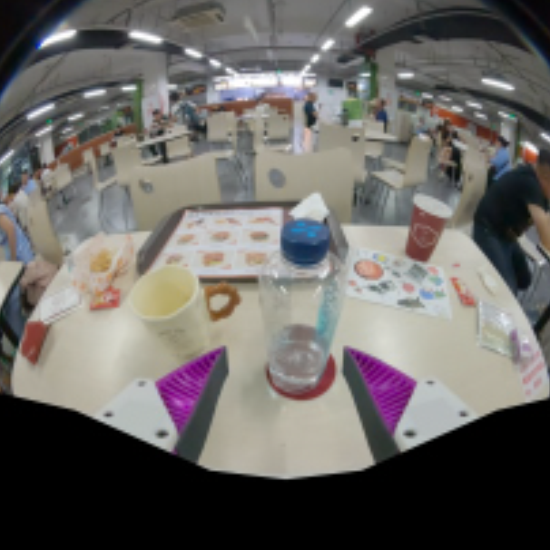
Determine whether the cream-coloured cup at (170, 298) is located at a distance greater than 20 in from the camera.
no

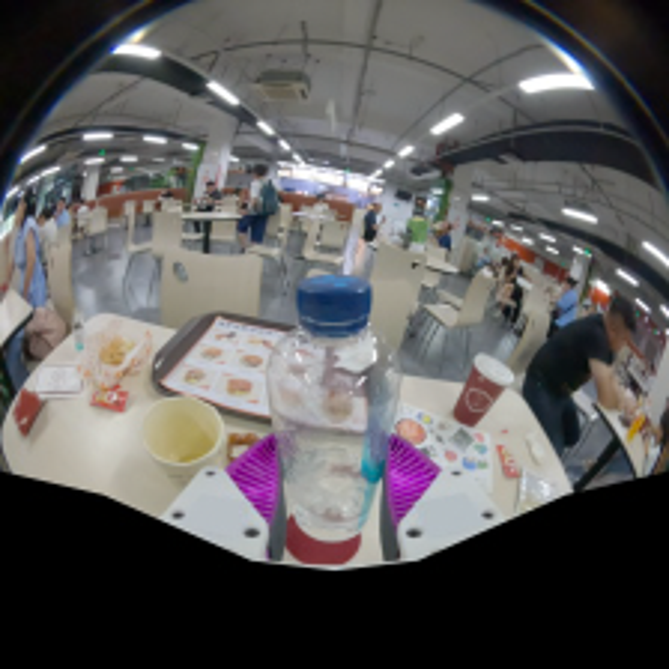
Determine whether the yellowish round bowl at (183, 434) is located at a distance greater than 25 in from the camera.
no

